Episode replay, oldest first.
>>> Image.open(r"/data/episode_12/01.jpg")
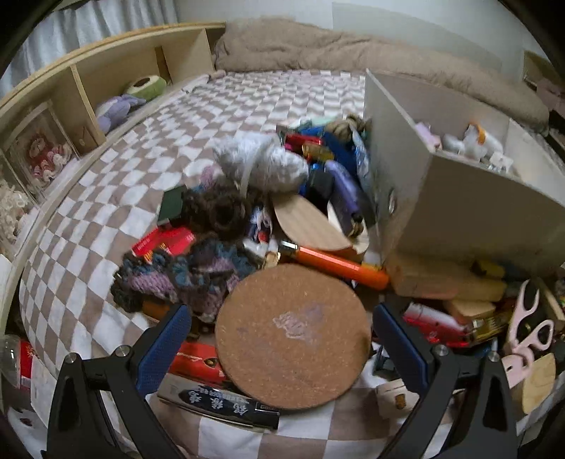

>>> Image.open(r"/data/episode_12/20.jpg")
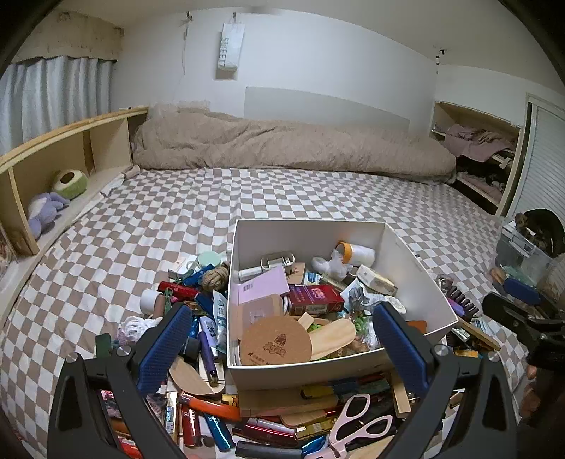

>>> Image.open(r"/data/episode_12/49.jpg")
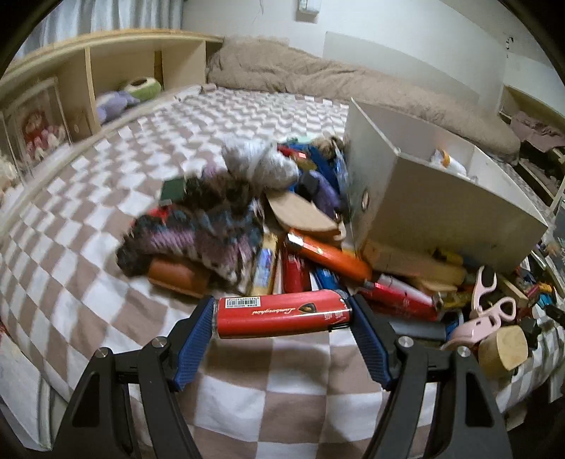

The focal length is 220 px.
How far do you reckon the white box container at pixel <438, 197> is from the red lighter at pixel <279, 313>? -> Close to 159 millimetres.
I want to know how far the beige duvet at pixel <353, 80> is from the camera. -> It's roughly 784 millimetres from the lens.
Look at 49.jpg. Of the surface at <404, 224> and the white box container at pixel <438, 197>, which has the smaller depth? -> the white box container at pixel <438, 197>
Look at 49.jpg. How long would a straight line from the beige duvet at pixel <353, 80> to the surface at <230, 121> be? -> It's about 747 millimetres.
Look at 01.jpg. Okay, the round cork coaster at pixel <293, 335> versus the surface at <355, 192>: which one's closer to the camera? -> The round cork coaster at pixel <293, 335> is the nearer one.
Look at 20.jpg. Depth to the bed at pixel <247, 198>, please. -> It's about 696 millimetres away.
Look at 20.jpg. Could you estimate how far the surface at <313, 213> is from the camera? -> Approximately 662 millimetres.
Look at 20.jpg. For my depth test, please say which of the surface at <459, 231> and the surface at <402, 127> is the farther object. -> I'd go with the surface at <402, 127>.
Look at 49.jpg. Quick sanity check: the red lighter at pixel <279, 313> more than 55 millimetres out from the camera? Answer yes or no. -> yes
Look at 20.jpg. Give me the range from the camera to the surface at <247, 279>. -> It's 405 millimetres away.
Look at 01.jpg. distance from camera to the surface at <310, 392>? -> Depth: 96 millimetres.
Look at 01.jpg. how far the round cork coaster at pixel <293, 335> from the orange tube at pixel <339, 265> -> approx 57 millimetres
